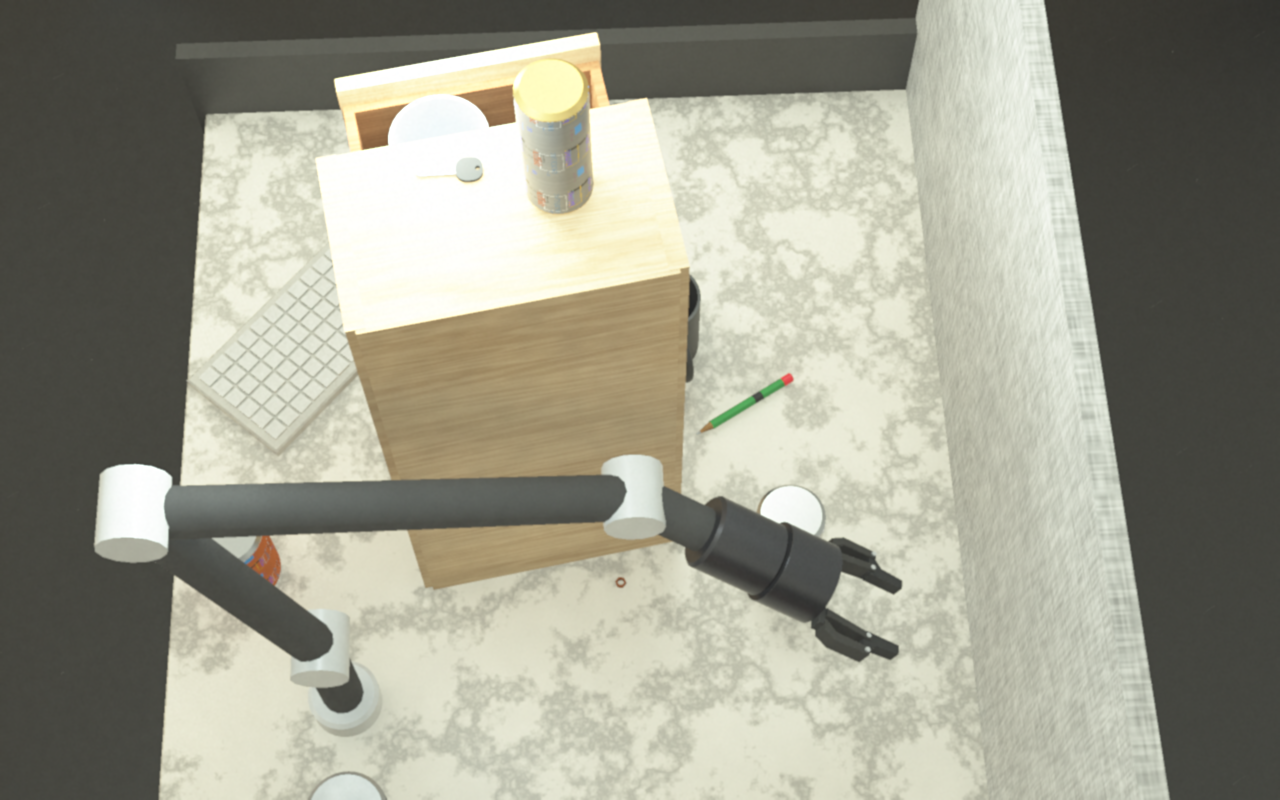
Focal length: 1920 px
Query: how far is the can at (554,135) from the surface at (507,431) in real life
Give it in feet. No need to be exact. Return JSON.
Result: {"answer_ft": 1}
Query: Compare the key at (460,170) with the surface at (1120,459): which one is closer to the camera? Return JSON.
Result: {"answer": "key at (460,170)"}
Query: Distance from camera to the surface at (507,431): does it exceed 2 feet? Return JSON.
Result: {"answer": true}
Query: How much distance separates the camera from the can at (554,135)? Give it in feet. No need to be exact. Return JSON.
Result: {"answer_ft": 4}
